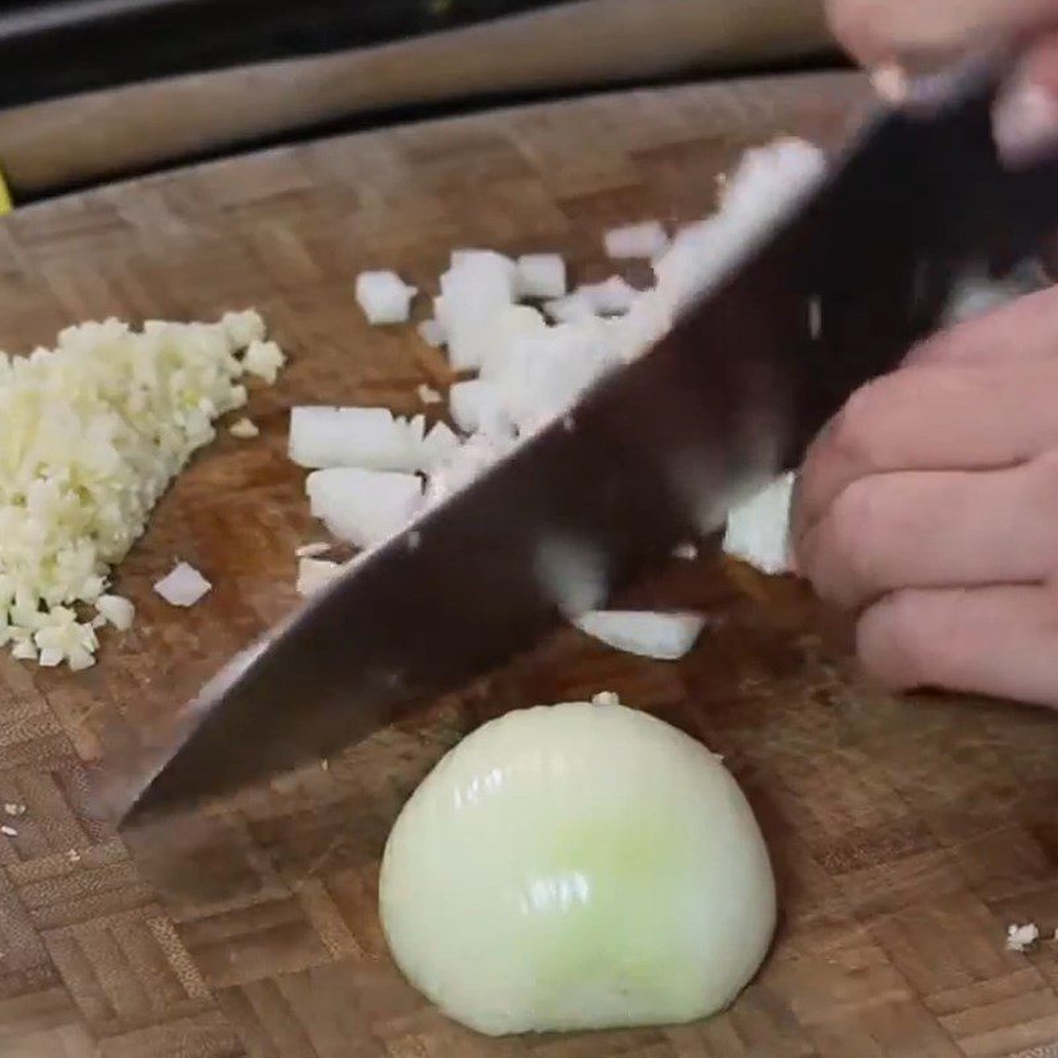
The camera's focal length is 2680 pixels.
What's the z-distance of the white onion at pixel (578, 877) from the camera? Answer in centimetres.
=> 50.9 centimetres.
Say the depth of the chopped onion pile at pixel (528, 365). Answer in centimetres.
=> 62.0 centimetres.
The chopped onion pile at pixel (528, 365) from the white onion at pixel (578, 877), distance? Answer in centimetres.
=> 15.2 centimetres.
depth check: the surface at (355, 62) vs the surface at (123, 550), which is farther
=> The surface at (355, 62).
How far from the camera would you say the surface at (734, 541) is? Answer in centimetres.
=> 60.1 centimetres.
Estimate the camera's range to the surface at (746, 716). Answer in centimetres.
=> 56.7 centimetres.
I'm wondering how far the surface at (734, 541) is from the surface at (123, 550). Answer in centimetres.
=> 13.6 centimetres.
